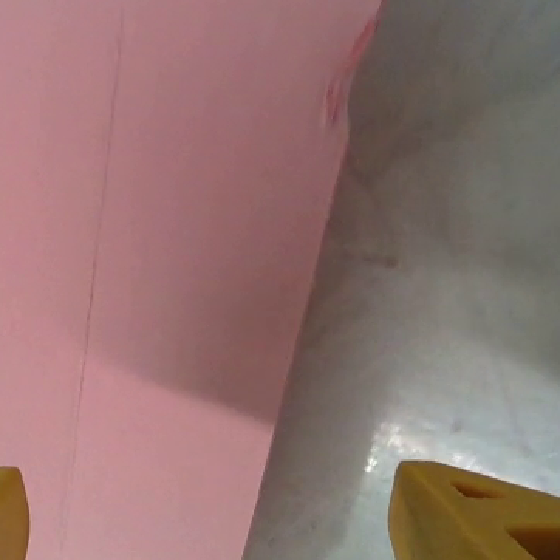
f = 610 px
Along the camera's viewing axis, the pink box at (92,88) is 10.5 centimetres out.
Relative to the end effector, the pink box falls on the left.
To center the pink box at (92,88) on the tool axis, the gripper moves 2.0 centimetres to the left and 5.4 centimetres up.
